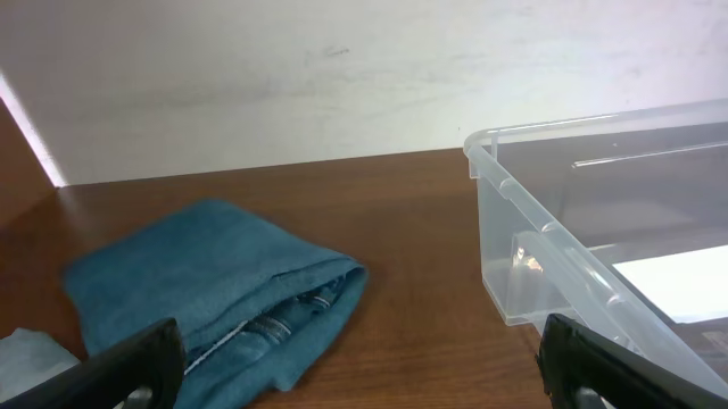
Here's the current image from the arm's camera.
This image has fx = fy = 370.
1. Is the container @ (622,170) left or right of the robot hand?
Right.
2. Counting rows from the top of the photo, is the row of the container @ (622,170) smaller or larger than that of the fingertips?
Smaller.
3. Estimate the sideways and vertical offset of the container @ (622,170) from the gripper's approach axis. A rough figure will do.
23 cm right, then 4 cm down.
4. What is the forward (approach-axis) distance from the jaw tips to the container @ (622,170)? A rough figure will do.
24 cm.
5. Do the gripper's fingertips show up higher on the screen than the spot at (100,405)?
Yes.
